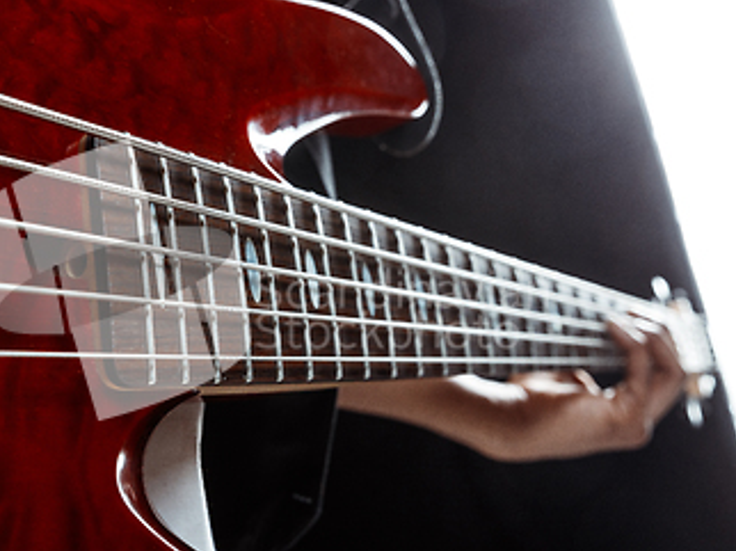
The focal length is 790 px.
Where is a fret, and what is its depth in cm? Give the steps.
Position in the image: (145, 268)
Opposite edges: (133, 149), (154, 385)
Apparent span = √((154 − 133)² + (385 − 149)²) = 237 px
Physical span ≈ 8.0 cm
Depth = focal length × physical span / apparent span = 790 × 8.0 / 237 = 26.7 cm
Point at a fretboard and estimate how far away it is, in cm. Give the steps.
Position in the image: (316, 289)
Opposite edges: (97, 257), (659, 316)
Apparent span = √((659 − 97)² + (316 − 257)²) = 565 px
Physical span ≈ 23.8 cm
Depth = focal length × physical span / apparent span = 790 × 23.8 / 565 = 33.3 cm
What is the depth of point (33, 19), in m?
0.26
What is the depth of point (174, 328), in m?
0.28
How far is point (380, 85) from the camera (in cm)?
42.9
